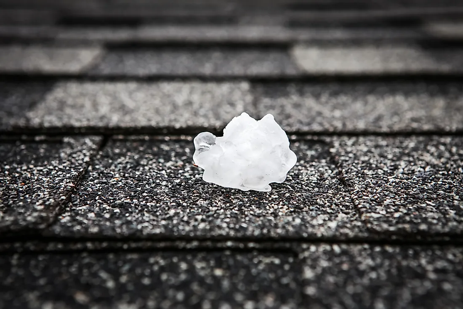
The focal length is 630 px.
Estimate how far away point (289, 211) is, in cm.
30.6
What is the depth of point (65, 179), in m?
0.329
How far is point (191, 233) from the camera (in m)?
0.291
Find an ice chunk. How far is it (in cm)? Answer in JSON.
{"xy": [245, 154], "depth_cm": 32.0}
